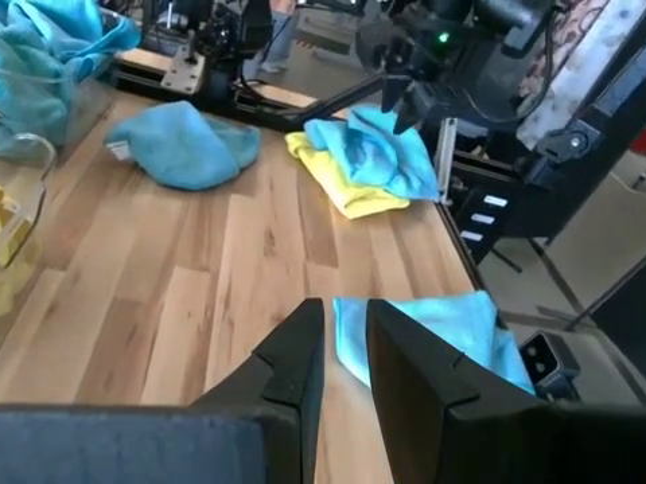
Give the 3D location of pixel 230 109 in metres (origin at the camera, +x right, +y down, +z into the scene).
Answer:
(-0.146, -0.209, 0.686)

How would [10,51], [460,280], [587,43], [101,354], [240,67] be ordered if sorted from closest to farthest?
[101,354], [10,51], [460,280], [240,67], [587,43]

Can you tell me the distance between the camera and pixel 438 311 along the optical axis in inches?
17.18

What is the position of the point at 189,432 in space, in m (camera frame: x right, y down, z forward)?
(-0.011, 0.015, 0.034)

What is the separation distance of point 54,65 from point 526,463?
566 mm

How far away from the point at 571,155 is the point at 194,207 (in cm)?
65.2

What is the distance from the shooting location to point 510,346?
435 mm

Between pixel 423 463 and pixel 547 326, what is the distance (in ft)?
7.779

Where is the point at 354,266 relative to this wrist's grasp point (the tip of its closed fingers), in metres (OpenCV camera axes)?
(0.030, 0.009, 0.400)

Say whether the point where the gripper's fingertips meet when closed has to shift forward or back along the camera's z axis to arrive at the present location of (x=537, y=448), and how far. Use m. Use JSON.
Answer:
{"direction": "back", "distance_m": 0.068}

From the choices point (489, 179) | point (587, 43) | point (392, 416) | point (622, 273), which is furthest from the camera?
point (622, 273)

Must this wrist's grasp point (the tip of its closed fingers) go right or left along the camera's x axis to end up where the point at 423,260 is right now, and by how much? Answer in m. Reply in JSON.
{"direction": "right", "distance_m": 0.122}

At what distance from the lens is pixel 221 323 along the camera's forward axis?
0.388 meters

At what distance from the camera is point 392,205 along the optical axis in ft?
1.990

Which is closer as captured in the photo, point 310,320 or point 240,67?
point 310,320

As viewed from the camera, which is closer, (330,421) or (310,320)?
(310,320)

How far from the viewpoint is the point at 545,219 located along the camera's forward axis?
7.909 feet

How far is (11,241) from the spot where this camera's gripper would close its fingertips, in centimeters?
27.0

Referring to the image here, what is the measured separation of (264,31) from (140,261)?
1.293 feet

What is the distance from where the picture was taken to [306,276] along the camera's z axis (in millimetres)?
471

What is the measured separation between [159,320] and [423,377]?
0.341 meters

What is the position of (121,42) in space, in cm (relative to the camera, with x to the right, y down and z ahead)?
(-25.2, -25.0, 53.7)

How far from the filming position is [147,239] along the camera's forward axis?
0.435 meters

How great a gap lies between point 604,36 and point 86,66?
103.55 inches

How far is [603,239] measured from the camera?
9.634 feet

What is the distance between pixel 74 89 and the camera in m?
0.476
